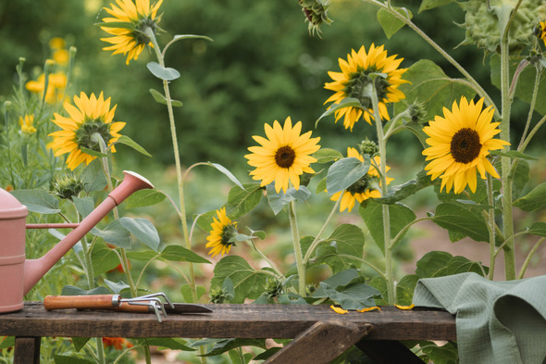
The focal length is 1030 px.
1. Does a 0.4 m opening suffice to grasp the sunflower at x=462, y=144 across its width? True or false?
True.
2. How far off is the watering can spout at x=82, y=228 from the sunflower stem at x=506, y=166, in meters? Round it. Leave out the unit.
0.7
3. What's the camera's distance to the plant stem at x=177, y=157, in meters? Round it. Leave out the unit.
1.8
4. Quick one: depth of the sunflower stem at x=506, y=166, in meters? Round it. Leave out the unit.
1.7
